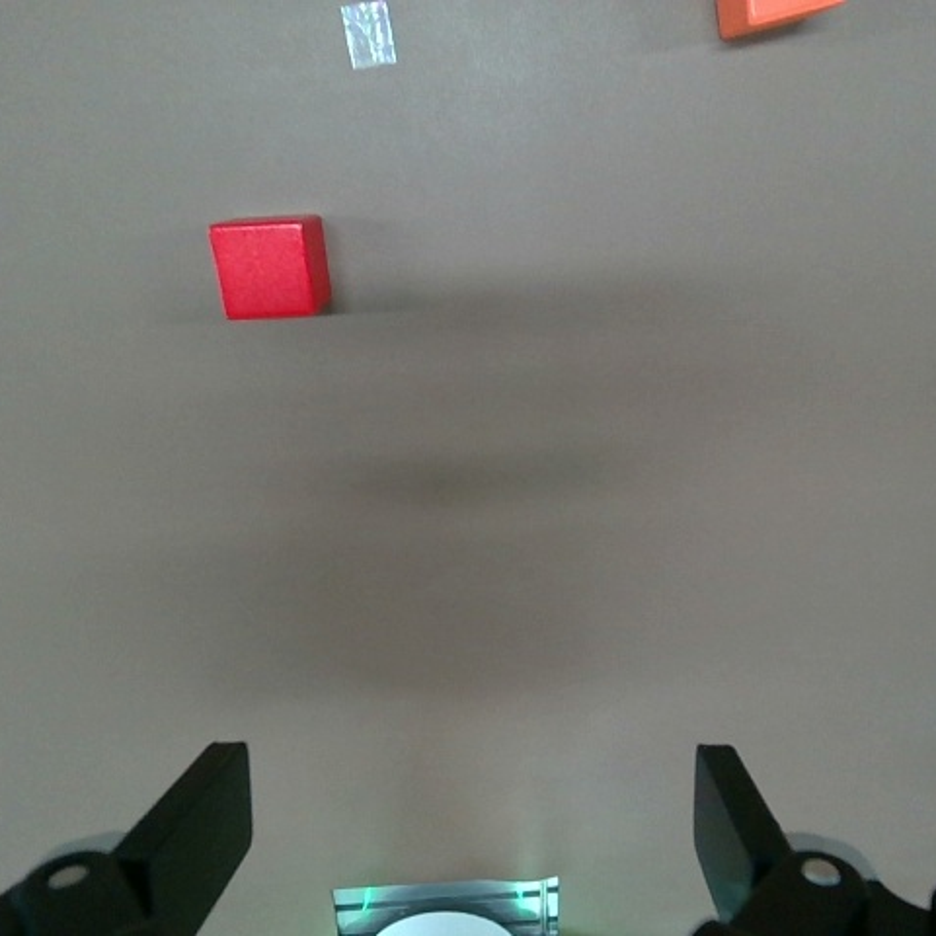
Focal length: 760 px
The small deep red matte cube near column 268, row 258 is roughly 5.8 cm across.
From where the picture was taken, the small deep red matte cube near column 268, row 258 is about 39.4 cm away.
